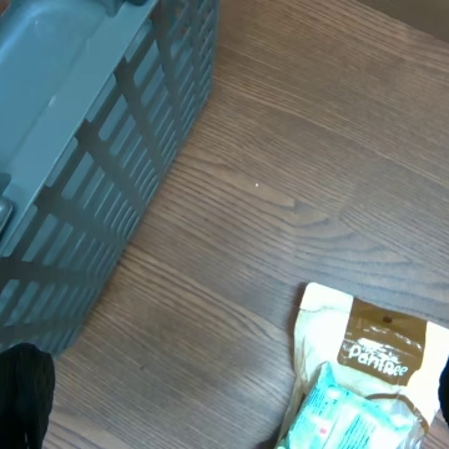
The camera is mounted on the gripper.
If a marble started at the beige snack pouch seen at (372, 351) and rolled straight toward the right edge of the photo, would it cross the photo's centre line?
no
If the gripper moved right, as seen from its wrist camera, would that carry it toward the beige snack pouch seen at (372, 351)?
yes
